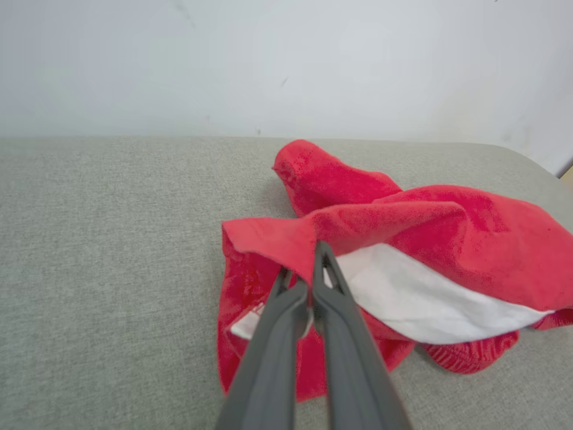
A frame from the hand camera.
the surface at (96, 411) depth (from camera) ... 4.9 inches
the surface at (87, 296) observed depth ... 6.2 inches
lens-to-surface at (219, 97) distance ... 18.2 inches
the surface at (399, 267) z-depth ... 5.4 inches
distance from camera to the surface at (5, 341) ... 5.3 inches
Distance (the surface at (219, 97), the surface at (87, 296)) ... 15.0 inches
